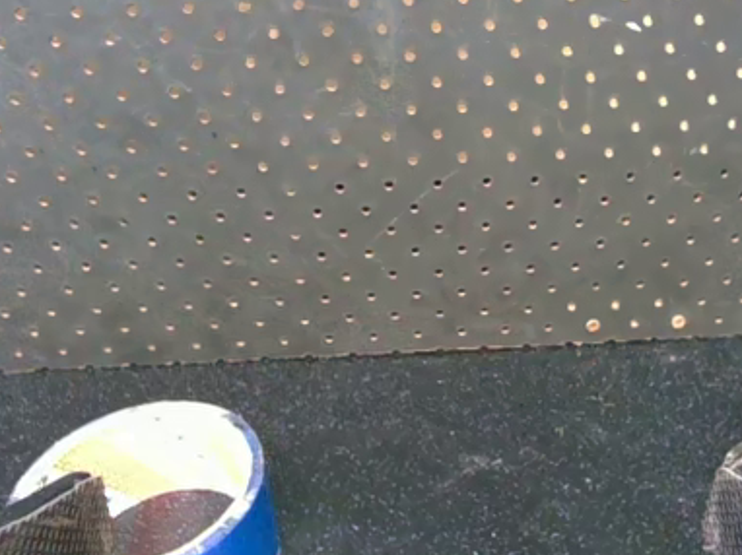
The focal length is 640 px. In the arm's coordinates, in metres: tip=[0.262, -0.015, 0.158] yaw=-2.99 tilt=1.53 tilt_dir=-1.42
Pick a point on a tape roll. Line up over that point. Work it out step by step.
Tape roll: at (162, 503)
Where the gripper would land: below the image
Error right in the image ≈ -0.119 m
Error up in the image ≈ 0.126 m
Image right, in the arm's axes = (cos(yaw), sin(yaw)) = (cos(-2.99), sin(-2.99)) = (-0.989, -0.151)
Image up, in the arm's axes = (-sin(yaw), cos(yaw)) = (0.151, -0.989)
Move = error right × image right + error up × image up = -0.119 × (-0.989, -0.151) + 0.126 × (0.151, -0.989) = (0.137, -0.107) m
New position = tip + move = (0.262, -0.015) + (0.137, -0.107) = (0.399, -0.122) m
Length of the move = √(0.137² + (-0.107)²) = 0.174 m
Lined up to begin with (within 0.02 m)? 0.174 ≥ 0.02, so no
